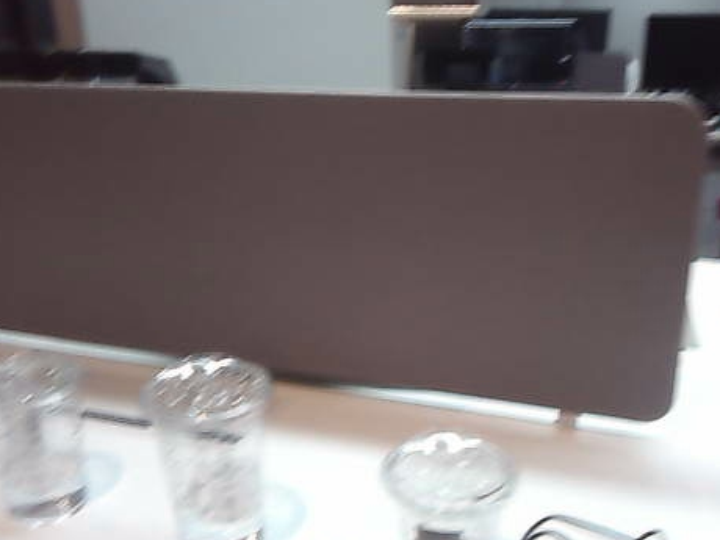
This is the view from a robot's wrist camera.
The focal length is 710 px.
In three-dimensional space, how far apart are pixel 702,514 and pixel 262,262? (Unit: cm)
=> Approximately 50.7 centimetres.
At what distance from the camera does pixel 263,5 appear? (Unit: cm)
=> It's 248.3 centimetres away.
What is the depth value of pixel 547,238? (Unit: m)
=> I'd say 0.681 metres.
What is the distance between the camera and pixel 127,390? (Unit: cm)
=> Roughly 85.3 centimetres from the viewpoint.
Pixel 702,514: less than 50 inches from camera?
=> Yes
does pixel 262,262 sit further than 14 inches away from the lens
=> Yes
